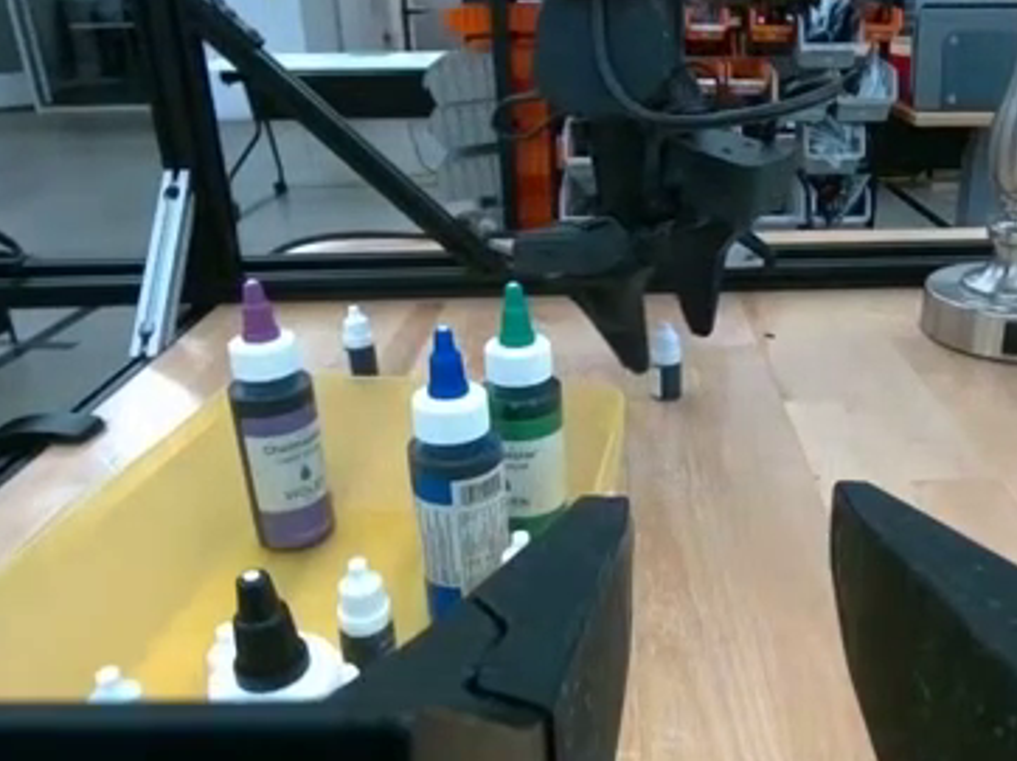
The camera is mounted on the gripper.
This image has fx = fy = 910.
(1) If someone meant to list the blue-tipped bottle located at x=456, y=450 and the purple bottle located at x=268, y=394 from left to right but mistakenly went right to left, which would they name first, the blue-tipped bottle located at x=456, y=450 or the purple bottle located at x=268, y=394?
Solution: the blue-tipped bottle
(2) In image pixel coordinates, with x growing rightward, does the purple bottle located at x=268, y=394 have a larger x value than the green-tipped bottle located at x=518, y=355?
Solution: no
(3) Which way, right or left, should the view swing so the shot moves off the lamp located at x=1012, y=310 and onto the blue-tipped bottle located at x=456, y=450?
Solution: left
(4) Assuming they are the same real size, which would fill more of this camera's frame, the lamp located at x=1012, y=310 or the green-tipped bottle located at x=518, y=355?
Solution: the green-tipped bottle
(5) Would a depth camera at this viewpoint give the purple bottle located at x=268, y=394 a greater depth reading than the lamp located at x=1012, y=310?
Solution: no
